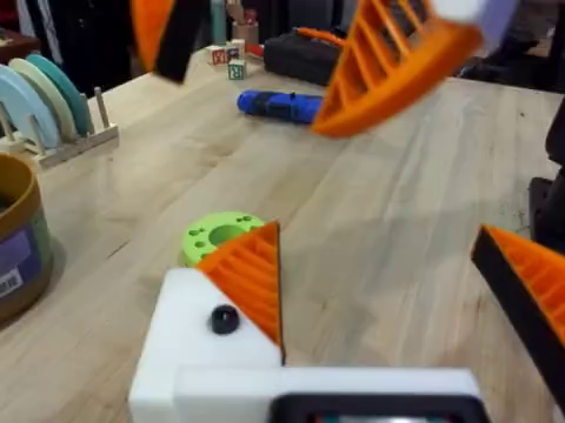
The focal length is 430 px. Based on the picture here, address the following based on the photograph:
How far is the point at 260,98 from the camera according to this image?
682 millimetres

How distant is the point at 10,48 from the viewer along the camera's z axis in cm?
138.0

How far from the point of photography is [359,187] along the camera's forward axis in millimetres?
534

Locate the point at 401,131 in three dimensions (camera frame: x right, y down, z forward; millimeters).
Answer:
(186, -125, 670)

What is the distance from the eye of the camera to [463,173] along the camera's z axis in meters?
0.568

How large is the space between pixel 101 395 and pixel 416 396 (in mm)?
272

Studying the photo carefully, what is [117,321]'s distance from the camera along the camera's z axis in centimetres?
35.4

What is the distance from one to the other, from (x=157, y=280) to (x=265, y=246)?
24.9cm

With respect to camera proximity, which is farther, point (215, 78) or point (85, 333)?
point (215, 78)

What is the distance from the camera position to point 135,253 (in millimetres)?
423

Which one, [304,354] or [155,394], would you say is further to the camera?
[304,354]

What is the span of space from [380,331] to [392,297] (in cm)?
4.2

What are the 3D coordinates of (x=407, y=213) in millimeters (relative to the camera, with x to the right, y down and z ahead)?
(143, 2, 489)

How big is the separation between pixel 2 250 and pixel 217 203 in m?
0.227

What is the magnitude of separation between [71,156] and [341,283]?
1.340 ft

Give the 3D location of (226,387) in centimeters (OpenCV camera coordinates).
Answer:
(-1.3, 4.1, 9.8)

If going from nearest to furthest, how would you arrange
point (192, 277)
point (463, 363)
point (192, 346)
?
point (192, 346)
point (192, 277)
point (463, 363)

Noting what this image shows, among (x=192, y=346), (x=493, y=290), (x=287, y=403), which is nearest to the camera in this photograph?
(x=287, y=403)

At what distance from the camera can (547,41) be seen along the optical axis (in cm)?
166.4

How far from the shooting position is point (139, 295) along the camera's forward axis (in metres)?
0.378

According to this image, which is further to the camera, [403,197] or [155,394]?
[403,197]

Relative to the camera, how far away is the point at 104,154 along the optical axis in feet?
1.922

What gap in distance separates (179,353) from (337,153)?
512mm
